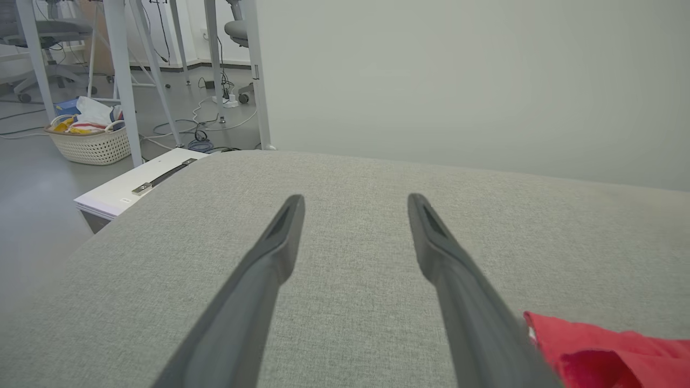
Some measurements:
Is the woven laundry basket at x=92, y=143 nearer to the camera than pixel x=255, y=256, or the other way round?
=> pixel x=255, y=256
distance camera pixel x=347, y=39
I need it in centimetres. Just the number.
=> 56.5
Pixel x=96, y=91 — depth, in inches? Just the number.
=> 76.5
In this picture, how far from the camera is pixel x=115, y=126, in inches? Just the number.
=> 43.2
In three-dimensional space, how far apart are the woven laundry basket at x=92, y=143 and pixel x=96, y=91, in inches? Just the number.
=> 54.3
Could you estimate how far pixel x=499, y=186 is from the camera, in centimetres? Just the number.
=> 38.8
